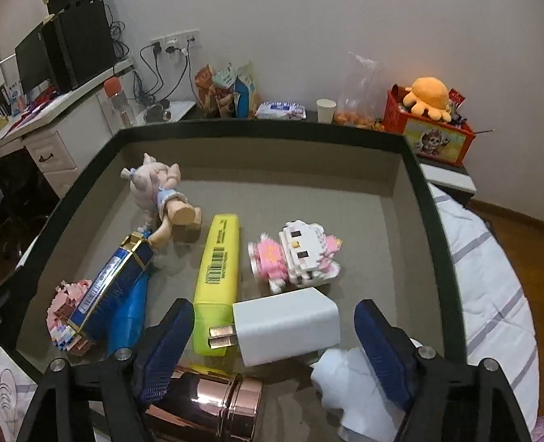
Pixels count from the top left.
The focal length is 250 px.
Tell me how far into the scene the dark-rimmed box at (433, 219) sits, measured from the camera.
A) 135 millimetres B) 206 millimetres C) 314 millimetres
A

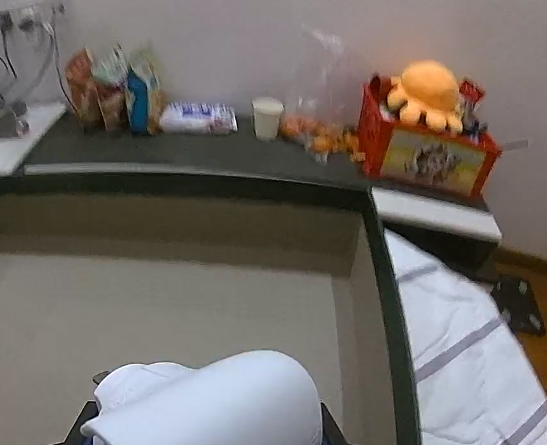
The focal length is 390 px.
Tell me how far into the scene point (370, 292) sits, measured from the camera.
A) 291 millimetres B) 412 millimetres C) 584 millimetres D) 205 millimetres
D

